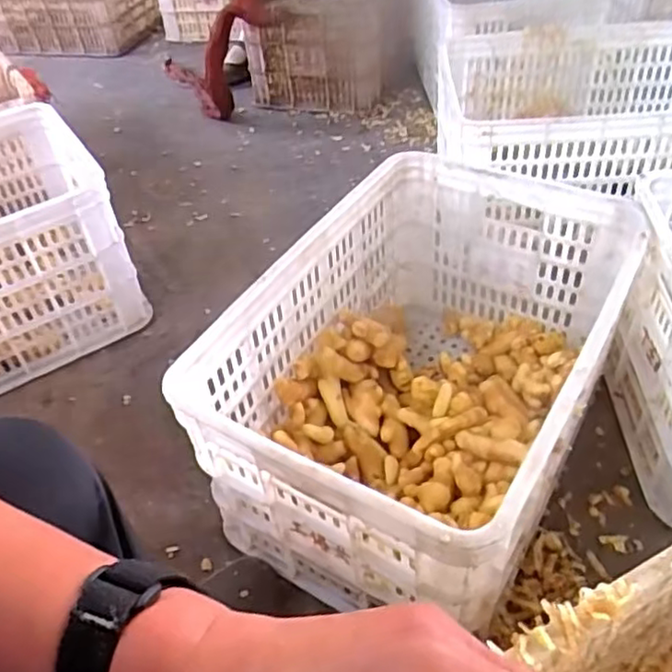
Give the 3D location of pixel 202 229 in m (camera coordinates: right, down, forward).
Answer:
(-0.278, -0.222, 1.337)

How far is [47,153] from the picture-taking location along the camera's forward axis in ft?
3.824

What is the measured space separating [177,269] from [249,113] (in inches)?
25.48

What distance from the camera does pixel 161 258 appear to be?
49.39 inches

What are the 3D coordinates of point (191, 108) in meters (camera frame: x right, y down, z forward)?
(-0.385, -0.609, 1.698)

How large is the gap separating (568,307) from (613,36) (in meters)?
0.582

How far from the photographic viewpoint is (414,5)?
59.74 inches

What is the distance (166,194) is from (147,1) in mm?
914

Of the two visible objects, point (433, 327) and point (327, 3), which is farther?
point (327, 3)

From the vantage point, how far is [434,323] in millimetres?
1046

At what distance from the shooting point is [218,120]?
1652 mm

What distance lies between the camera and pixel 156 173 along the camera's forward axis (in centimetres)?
150.4

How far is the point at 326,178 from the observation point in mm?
1371

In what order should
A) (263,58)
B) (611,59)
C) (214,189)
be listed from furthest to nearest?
(263,58) > (214,189) > (611,59)

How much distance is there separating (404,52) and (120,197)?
785 mm

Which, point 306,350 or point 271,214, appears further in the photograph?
point 271,214

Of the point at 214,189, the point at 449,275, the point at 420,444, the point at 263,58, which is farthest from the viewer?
the point at 263,58

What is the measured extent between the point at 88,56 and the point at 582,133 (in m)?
1.705

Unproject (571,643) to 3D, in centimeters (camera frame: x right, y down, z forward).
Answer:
(15.7, 20.4, 43.9)

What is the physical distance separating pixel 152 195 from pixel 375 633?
1.378 meters

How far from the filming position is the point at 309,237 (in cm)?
78.6

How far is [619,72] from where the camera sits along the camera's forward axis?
1210 mm

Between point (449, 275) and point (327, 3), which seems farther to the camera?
point (327, 3)
